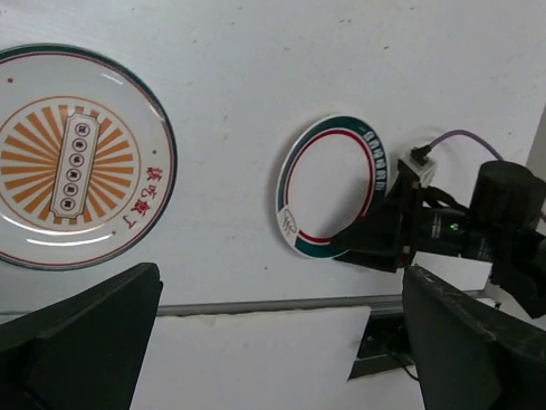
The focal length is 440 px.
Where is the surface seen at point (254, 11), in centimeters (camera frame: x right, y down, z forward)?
(-1.8, -18.9, 43.8)

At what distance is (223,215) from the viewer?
0.478 m

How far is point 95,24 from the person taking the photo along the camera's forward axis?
366mm

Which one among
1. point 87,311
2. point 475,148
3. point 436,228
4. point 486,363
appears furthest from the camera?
point 475,148

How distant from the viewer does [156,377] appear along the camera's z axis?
18.89 inches

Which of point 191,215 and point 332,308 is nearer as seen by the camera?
point 191,215

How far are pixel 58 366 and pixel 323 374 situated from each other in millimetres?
606

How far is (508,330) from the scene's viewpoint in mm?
85

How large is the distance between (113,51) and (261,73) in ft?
0.482

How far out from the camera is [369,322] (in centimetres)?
66.4

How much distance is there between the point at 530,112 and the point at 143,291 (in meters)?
0.841

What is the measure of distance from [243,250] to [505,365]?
0.440 meters

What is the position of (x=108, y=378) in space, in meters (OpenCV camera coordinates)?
(-0.042, 0.044, 0.112)

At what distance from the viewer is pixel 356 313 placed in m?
0.643

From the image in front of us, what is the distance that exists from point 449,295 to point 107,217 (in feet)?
1.141

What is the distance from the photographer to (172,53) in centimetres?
40.5

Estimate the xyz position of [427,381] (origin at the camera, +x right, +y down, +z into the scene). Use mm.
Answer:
(43, 49, 118)

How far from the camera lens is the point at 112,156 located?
0.388 metres

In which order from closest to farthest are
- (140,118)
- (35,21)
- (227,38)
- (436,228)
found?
(35,21)
(140,118)
(227,38)
(436,228)

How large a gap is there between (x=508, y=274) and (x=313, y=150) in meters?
0.260

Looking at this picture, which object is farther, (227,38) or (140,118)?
(227,38)

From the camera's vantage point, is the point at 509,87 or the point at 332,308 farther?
the point at 509,87

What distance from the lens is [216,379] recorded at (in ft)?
1.728
